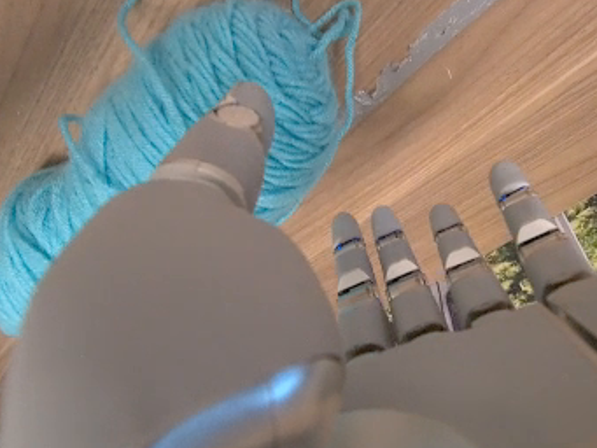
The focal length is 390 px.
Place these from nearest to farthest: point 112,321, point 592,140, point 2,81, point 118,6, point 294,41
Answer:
point 112,321 → point 294,41 → point 118,6 → point 2,81 → point 592,140

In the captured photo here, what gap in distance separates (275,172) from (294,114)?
2.7cm

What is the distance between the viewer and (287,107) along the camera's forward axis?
0.180 meters

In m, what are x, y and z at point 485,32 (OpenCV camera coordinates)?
(0.123, -0.116, 0.243)

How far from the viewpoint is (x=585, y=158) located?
0.329m

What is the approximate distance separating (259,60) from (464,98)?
6.91 inches

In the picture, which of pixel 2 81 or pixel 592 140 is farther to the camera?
pixel 592 140

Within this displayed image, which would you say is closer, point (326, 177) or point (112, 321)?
point (112, 321)

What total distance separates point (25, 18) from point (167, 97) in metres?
0.120

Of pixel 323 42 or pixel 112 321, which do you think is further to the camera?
pixel 323 42

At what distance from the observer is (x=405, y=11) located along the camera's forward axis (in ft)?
0.764

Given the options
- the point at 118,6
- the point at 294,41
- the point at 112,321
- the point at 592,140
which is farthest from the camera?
the point at 592,140

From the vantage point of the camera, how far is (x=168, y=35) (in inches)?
7.70

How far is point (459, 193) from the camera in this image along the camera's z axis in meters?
0.357

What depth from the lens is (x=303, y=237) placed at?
394 millimetres

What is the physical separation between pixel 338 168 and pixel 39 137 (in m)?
0.209

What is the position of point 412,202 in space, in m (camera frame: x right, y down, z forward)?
(0.111, -0.019, 0.363)

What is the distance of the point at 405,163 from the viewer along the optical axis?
0.325 meters

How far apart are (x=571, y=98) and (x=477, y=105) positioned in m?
0.079

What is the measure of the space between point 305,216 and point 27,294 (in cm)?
20.6

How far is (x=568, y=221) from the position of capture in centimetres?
38.4

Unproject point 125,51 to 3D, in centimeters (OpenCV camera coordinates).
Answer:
(-9.9, -9.3, 25.1)

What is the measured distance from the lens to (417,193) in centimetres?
35.4
